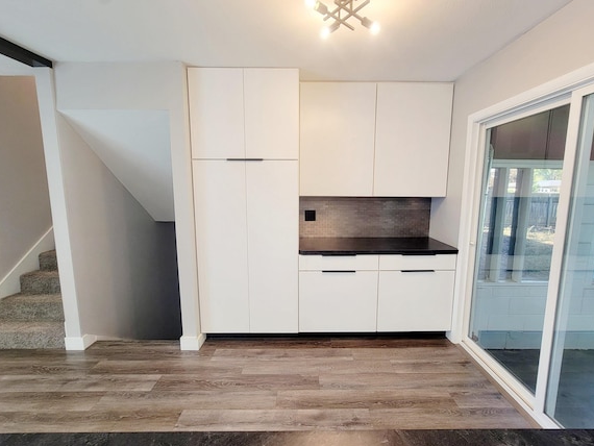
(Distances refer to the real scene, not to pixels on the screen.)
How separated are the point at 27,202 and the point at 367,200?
11.8 feet

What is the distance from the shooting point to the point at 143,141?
2429 mm

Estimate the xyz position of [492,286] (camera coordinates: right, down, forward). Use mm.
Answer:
(1631, 520, 2201)

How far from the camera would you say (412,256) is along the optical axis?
2415 mm

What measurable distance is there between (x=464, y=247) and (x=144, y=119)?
9.63 ft

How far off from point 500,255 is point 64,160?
3658 mm

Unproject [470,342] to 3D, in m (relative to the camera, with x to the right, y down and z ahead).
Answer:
(1.55, 1.05, 2.37)

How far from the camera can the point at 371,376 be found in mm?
2091

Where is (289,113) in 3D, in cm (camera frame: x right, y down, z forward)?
(-6, -93, 225)

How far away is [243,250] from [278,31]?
1678mm

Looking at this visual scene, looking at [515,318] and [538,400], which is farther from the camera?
[515,318]

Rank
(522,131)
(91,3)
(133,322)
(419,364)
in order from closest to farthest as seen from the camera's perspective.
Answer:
(91,3) → (522,131) → (419,364) → (133,322)

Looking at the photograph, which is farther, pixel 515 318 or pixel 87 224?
pixel 87 224

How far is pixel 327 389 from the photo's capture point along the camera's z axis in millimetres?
1977

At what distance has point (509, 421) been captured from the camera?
66.0 inches

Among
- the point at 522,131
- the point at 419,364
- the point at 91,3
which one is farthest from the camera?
the point at 419,364

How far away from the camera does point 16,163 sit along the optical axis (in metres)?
2.80

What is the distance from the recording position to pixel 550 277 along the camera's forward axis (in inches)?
60.9

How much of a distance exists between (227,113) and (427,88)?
5.99 feet

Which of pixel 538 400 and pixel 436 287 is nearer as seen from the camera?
pixel 538 400

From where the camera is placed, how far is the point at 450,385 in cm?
198

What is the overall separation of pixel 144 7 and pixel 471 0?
1.77 meters

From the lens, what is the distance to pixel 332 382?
2.04m
